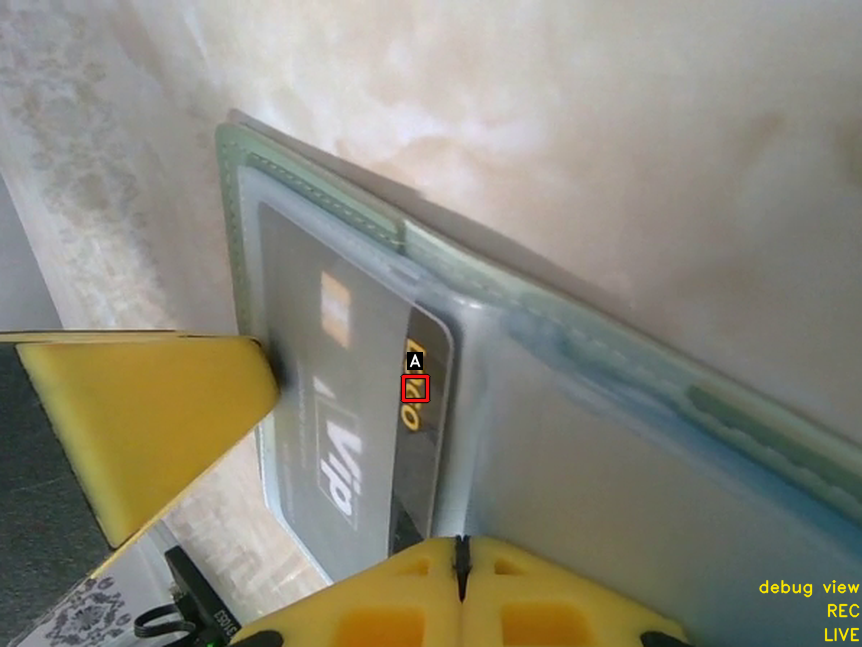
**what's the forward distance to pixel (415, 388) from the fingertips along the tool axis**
13 mm

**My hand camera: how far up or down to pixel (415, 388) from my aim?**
up by 27 mm

